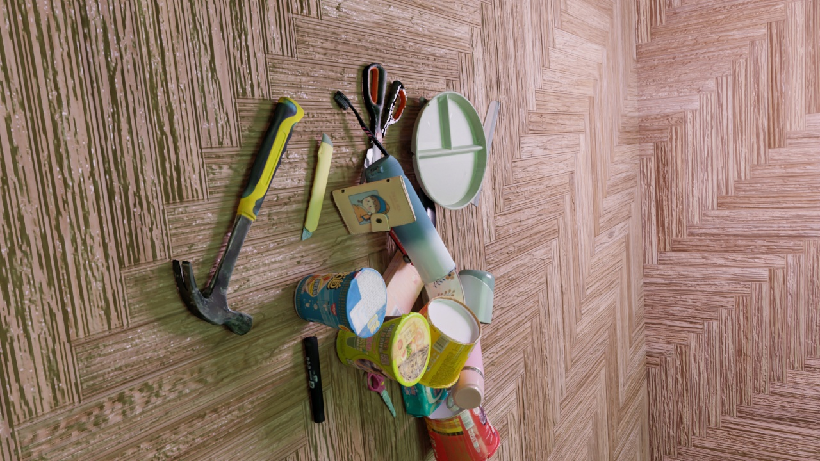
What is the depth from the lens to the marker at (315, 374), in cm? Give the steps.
Edge pixels: (309, 336), (320, 423)
Actual size across the view ≈ 13.0 cm
Size in the image = √((320 - 309)² + (423 - 336)²) = 88 px
Focal length ≈ 590 px
Distance from the camera = focal length × actual size / size in the image = 590 × 13.0 / 88 = 87.2 cm
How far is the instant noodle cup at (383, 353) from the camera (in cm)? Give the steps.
Edge pixels: (336, 349), (430, 349)
Actual size across the view ≈ 15.0 cm
Size in the image = 430 - 336 = 94 px
Distance from the camera = focal length × actual size / size in the image = 590 × 15.0 / 94 = 94.1 cm
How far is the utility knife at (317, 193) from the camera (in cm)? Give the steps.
Edge pixels: (328, 135), (307, 238)
Actual size across the view ≈ 15.8 cm
Size in the image = √((328 - 307)² + (238 - 135)²) = 105 px
Distance from the camera = focal length × actual size / size in the image = 590 × 15.8 / 105 = 88.8 cm
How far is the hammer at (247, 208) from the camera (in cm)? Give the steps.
Edge pixels: (287, 97), (230, 331)
Actual size across the view ≈ 31.5 cm
Size in the image = √((287 - 230)² + (331 - 97)²) = 241 px
Distance from the camera = focal length × actual size / size in the image = 590 × 31.5 / 241 = 77.1 cm
